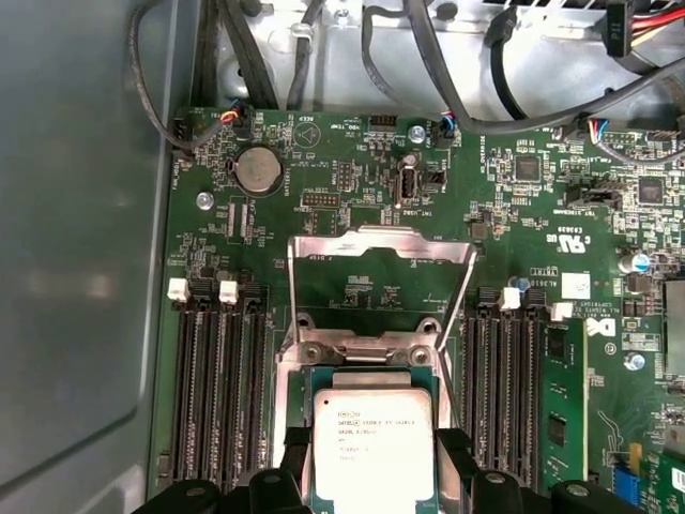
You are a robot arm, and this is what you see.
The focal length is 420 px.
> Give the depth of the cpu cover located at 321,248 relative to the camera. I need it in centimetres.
13.7 centimeters
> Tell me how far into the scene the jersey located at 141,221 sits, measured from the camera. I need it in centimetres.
I can't spot any jersey.
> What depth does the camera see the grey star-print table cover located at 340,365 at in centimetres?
I can't find the grey star-print table cover in this picture.
